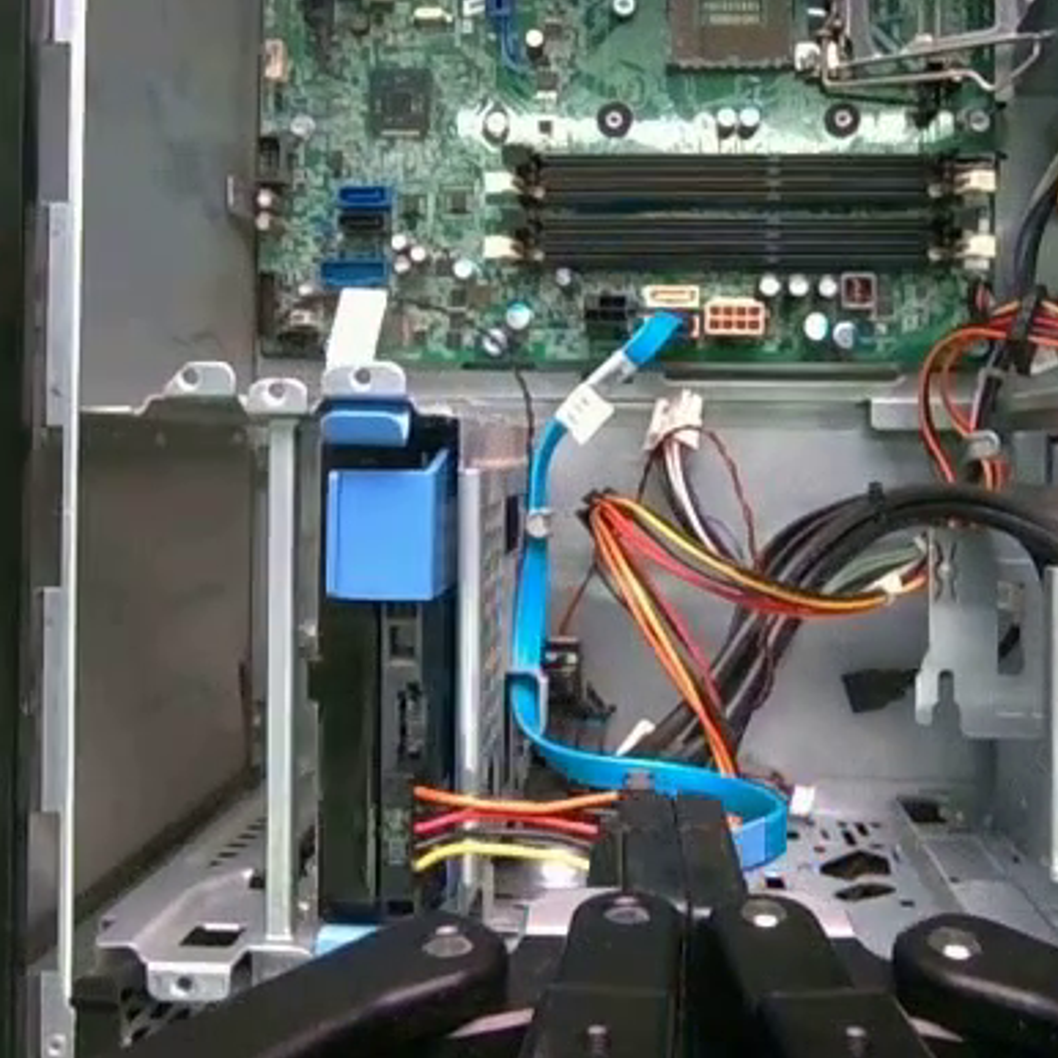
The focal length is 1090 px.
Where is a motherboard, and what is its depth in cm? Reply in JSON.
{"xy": [645, 28], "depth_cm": 36.5}
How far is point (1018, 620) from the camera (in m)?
0.313
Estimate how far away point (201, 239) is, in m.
0.334
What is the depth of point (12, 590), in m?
0.210
